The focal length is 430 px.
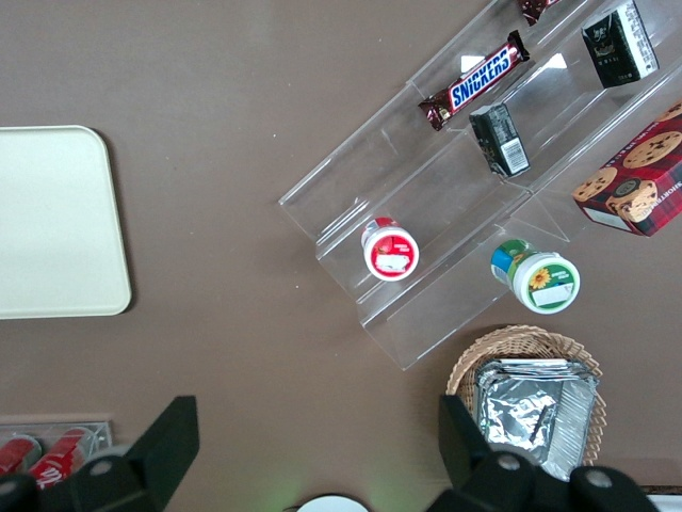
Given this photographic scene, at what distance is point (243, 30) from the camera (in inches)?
19.72

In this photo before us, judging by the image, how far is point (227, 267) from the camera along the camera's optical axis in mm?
579

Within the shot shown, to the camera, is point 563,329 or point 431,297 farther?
point 563,329

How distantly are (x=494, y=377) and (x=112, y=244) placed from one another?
545mm

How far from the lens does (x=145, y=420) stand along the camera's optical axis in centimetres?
67.3

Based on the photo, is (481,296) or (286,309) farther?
(286,309)

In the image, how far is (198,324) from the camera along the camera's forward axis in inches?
23.66

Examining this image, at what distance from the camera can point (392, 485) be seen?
26.97 inches

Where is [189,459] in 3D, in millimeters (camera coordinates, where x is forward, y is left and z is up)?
(135, 50, -66)

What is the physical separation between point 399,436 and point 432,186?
0.390m

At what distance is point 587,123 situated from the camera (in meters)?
0.537

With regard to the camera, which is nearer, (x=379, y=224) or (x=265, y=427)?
(x=379, y=224)

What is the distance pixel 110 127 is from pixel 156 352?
1.022 feet

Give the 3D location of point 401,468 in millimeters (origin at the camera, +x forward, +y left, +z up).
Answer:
(677, -85, -344)

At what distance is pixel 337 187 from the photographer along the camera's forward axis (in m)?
0.556

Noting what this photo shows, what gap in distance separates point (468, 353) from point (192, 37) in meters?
0.539

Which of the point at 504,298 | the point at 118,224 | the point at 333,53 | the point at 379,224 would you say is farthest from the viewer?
the point at 504,298

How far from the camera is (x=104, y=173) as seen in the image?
53.7 centimetres

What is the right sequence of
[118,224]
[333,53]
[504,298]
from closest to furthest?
[333,53] → [118,224] → [504,298]

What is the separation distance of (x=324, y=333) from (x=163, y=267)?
0.787 feet

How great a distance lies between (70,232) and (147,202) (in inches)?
4.36

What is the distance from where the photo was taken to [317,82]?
0.520 metres

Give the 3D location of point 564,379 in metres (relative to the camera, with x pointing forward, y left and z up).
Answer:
(0.571, -0.291, -0.170)
